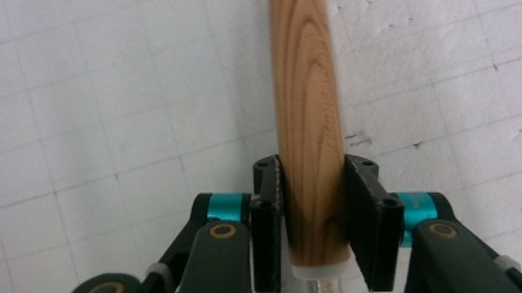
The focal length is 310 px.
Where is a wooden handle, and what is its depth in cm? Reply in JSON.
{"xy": [308, 128], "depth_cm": 8.5}
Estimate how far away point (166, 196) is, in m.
0.111
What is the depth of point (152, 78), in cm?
11.2
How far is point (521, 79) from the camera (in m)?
0.110
